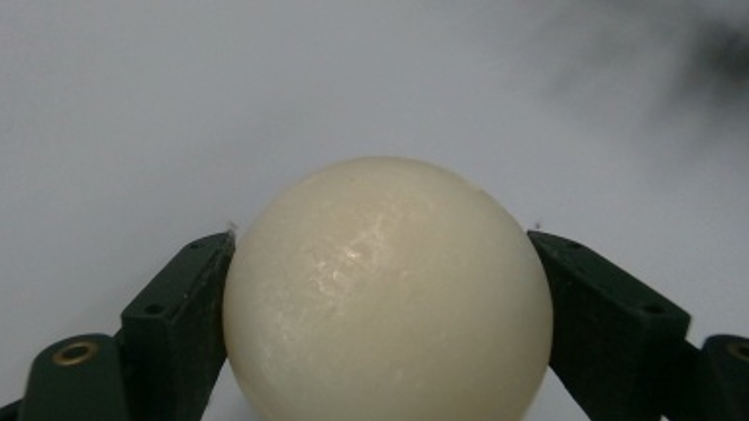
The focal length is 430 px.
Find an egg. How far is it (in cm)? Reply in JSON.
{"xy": [389, 308], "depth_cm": 7.2}
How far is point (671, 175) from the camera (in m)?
0.19
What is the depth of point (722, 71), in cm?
22.3
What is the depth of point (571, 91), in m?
0.21
